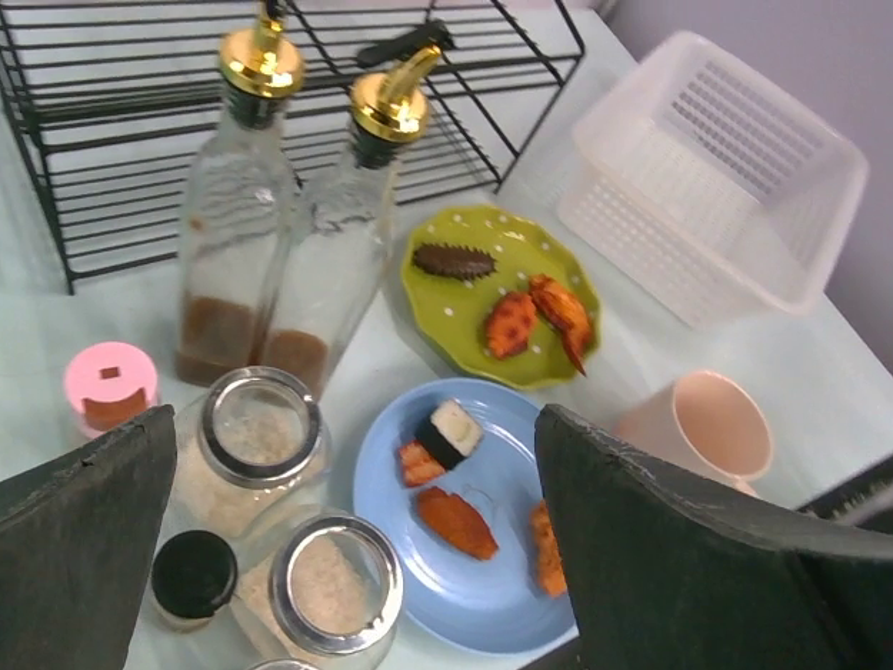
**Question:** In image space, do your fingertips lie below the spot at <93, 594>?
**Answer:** no

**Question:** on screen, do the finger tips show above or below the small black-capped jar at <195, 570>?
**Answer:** above

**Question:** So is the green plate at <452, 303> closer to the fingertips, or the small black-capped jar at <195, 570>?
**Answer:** the small black-capped jar

